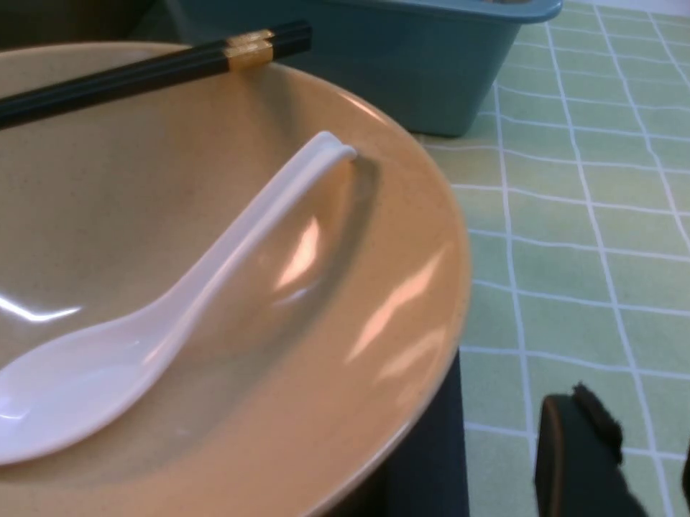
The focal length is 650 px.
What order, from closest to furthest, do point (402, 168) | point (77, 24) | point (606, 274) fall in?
1. point (402, 168)
2. point (606, 274)
3. point (77, 24)

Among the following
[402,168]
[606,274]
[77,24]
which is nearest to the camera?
[402,168]

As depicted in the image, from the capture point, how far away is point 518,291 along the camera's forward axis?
29.1 cm

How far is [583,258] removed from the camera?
308 millimetres

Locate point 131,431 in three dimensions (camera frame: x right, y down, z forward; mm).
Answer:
(-72, 59, 229)

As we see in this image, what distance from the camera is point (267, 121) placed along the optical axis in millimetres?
255

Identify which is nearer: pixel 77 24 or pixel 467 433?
pixel 467 433

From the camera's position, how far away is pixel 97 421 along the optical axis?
0.730 ft

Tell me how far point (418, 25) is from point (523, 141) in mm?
106

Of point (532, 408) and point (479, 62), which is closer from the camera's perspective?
point (532, 408)

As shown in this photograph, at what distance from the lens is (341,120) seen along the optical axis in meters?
0.241

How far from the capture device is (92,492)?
0.698 feet

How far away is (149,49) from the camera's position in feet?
0.836

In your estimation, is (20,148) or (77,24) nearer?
(20,148)

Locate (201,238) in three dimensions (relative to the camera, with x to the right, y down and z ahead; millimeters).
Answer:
(-57, -8, 267)

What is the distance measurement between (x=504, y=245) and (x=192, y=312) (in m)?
0.155

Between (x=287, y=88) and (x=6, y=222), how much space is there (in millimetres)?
120

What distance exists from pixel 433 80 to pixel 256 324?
0.569 feet

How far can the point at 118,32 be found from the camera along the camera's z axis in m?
0.424

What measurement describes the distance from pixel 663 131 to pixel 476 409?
0.251 m

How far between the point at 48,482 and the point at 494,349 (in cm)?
16.8

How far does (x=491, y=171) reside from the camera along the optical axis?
1.185ft

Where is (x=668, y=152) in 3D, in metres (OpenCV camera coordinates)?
(0.192, -0.063, 0.377)
